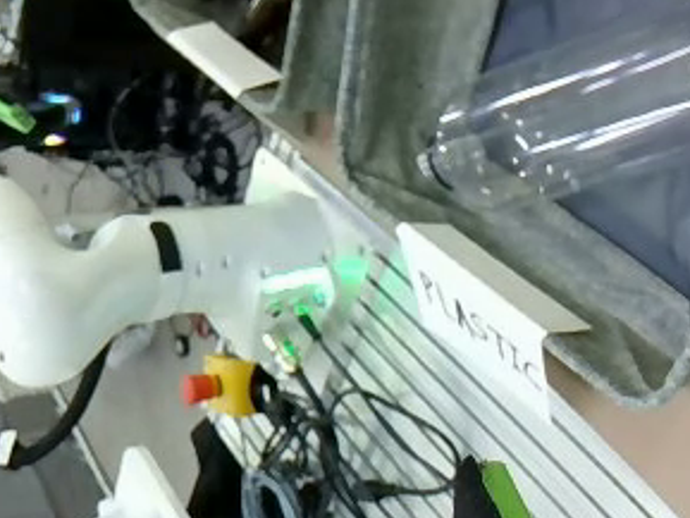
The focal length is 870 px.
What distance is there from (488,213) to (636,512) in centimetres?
27.5

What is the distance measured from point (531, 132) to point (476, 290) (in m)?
0.11

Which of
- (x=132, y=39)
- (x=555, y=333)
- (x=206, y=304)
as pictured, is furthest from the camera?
(x=132, y=39)

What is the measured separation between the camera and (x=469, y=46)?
1.889 feet

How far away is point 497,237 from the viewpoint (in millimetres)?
550

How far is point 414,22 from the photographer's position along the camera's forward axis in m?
0.56

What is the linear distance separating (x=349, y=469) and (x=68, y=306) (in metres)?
0.37

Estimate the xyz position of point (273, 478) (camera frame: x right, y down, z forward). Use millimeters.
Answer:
(-82, 263, 1017)

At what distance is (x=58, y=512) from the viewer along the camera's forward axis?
371.0 cm

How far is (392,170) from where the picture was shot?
60.2cm

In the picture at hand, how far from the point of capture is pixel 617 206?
0.50 m

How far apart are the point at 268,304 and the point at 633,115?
1.772 ft

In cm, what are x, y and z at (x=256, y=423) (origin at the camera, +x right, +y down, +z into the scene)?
(-11.1, 21.2, 109.8)

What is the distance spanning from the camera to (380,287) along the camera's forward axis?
907mm

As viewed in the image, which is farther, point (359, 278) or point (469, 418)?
point (359, 278)

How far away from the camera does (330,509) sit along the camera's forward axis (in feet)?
3.26

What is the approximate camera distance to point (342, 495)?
96.3cm

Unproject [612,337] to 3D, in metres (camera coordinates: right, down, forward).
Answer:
(0.151, 0.042, 0.471)

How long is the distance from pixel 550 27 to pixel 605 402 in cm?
23.5

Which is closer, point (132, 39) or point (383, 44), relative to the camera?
point (383, 44)

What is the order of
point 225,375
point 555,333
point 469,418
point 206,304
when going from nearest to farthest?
point 555,333
point 469,418
point 206,304
point 225,375

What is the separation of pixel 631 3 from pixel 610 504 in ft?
1.29

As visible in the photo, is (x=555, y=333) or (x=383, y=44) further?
(x=383, y=44)
